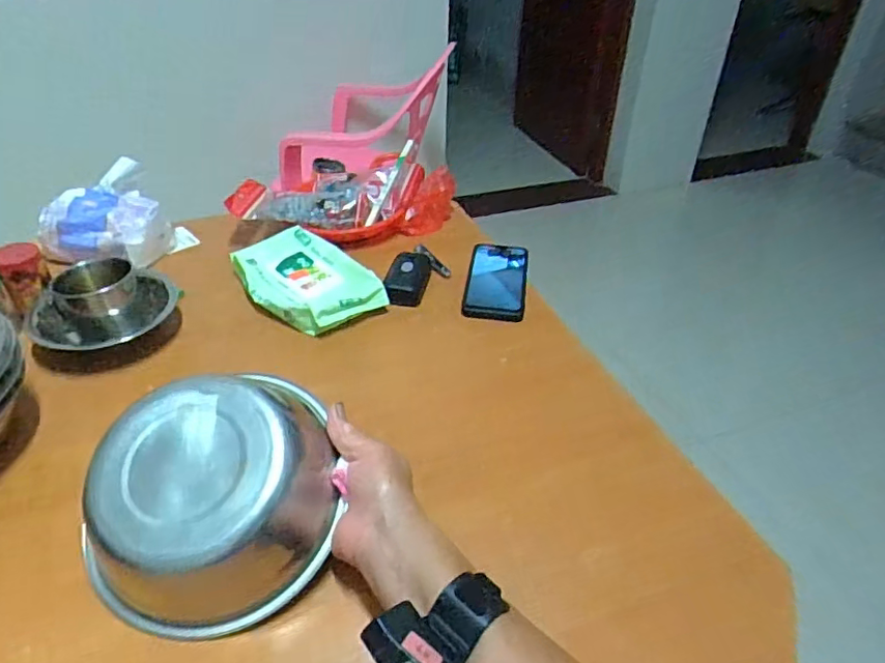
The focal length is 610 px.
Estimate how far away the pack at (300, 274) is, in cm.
76.8
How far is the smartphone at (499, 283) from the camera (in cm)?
80.0
